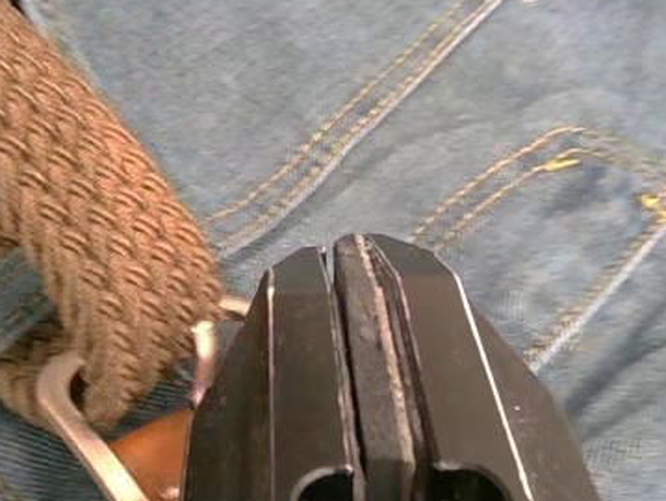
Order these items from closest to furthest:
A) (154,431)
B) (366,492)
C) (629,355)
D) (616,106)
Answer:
(366,492) < (154,431) < (629,355) < (616,106)

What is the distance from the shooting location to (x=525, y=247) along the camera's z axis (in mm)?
178

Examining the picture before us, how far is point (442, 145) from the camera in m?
0.192

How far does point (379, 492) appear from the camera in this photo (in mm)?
60

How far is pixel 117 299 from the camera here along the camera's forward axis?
0.326 ft

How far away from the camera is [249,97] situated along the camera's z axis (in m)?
0.185

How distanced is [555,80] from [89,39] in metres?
0.129

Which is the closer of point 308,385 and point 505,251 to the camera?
point 308,385

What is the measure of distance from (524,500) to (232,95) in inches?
5.72

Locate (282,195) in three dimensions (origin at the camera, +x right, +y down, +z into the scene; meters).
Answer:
(-0.012, -0.013, 0.173)

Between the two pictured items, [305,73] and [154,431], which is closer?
[154,431]

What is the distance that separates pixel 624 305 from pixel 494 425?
128 millimetres

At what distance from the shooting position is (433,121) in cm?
19.6

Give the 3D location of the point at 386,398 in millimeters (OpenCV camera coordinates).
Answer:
(5, 13, 64)

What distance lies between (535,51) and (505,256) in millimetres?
77

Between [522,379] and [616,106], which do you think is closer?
[522,379]

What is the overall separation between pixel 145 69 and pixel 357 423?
0.455ft

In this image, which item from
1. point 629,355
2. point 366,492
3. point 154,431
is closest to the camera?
point 366,492

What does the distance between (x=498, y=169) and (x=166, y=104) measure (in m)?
0.085

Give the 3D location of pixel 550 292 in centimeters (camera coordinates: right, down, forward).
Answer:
(5.0, 1.0, 17.4)

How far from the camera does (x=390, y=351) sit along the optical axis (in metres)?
0.069

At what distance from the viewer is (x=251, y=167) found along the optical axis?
0.175 m

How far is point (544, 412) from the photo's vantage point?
0.065 metres
